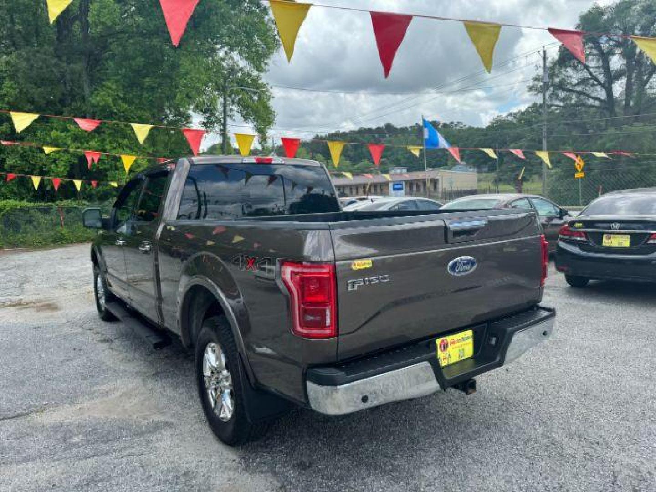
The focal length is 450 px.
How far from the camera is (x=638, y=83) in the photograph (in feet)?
140

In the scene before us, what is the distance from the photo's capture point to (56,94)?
19.8m

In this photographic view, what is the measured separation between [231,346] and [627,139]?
4235cm

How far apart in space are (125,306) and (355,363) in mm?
3957

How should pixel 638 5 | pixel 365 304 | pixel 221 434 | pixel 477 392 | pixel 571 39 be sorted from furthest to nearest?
pixel 638 5
pixel 571 39
pixel 477 392
pixel 221 434
pixel 365 304

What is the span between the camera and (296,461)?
8.86 feet

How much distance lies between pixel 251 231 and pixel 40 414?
95.8 inches

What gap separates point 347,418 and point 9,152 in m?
21.4

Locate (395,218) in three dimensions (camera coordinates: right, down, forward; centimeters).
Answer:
(36, -15, 239)

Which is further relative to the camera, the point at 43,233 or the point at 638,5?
the point at 638,5

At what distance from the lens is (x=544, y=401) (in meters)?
3.37

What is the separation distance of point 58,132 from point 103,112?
7.24ft

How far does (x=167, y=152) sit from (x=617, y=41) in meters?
41.5

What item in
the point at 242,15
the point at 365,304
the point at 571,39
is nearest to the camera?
the point at 365,304

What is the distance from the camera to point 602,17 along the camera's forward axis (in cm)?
4275

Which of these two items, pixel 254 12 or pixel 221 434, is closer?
pixel 221 434

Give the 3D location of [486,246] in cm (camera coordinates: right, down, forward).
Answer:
(97, 0, 277)

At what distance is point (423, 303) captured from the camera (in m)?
2.47

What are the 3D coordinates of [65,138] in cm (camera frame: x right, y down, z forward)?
(-1088, -444, 1869)

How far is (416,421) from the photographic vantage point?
3.13 metres

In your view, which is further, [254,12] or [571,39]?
[254,12]

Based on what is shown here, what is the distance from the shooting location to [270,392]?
2482 mm

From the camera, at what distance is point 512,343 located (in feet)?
9.21
